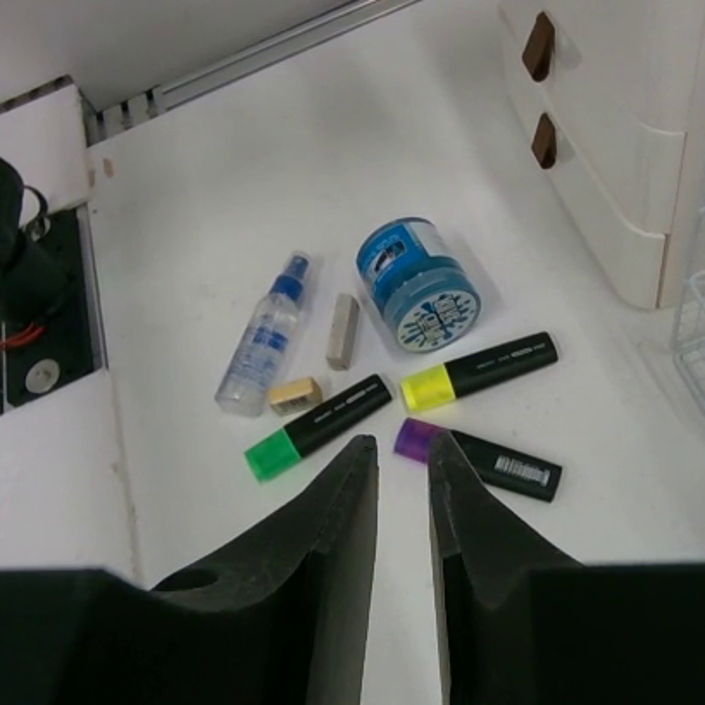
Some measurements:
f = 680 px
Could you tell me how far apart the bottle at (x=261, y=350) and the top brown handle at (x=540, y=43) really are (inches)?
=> Measured point to point, the bottle at (x=261, y=350) and the top brown handle at (x=540, y=43) are 11 in apart.
